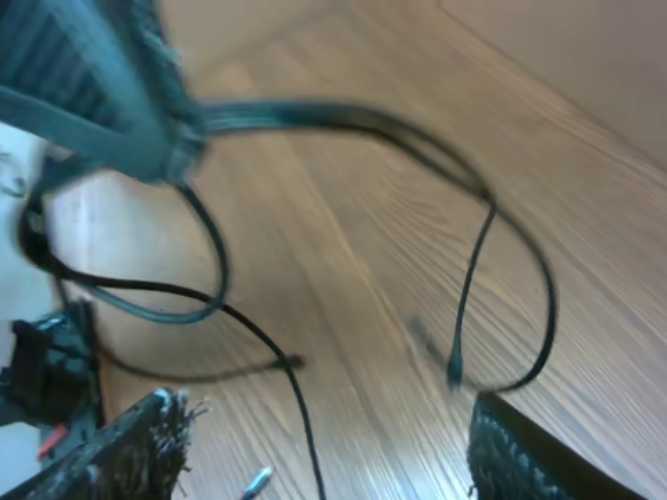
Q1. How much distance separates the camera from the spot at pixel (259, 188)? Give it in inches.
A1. Its depth is about 27.3 inches.

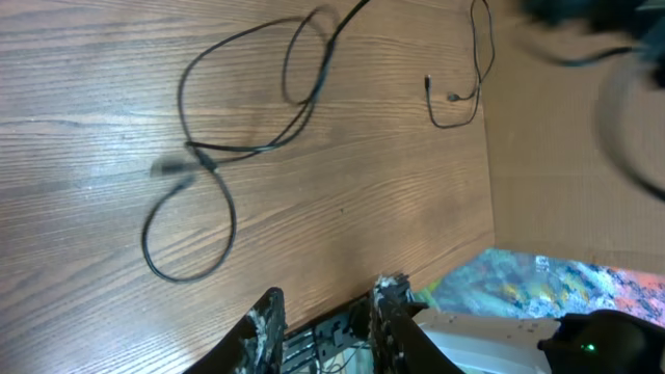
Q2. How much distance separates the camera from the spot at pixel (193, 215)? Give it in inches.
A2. Its depth is about 18.1 inches.

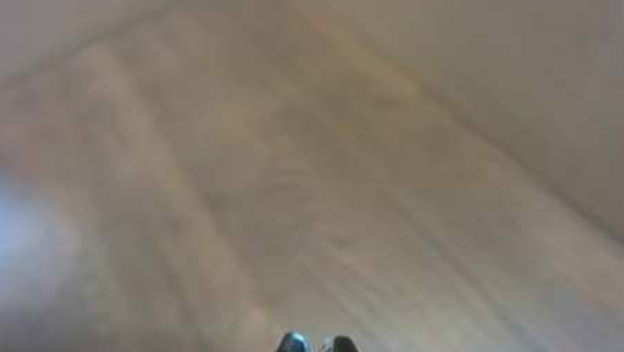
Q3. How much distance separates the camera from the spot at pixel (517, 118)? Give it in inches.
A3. Its depth is about 21.9 inches.

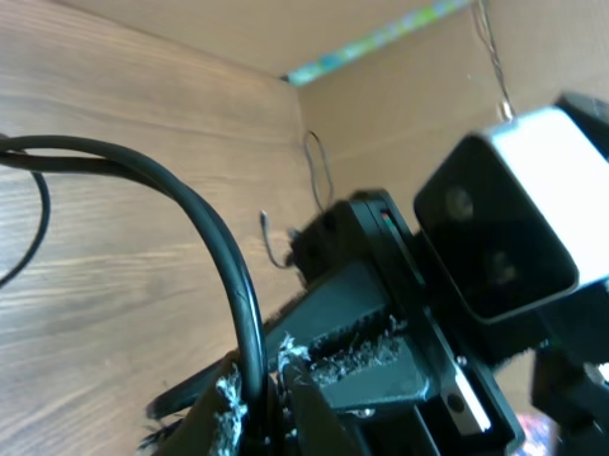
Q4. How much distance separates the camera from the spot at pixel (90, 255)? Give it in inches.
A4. Its depth is about 20.9 inches.

